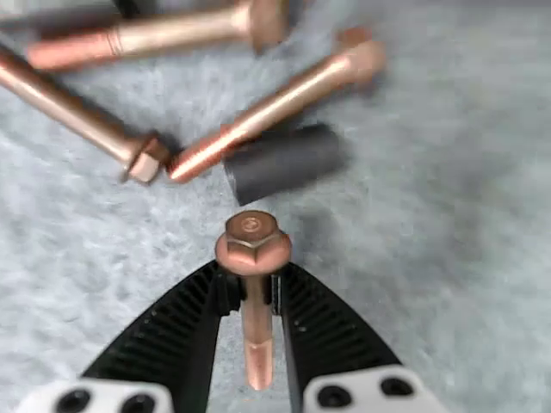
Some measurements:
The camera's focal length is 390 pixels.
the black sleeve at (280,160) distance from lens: 5 inches
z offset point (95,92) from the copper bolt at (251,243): 1 inch
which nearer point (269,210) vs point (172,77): point (172,77)
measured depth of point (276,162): 5 inches
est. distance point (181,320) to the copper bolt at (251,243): 1 inch
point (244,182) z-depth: 5 inches
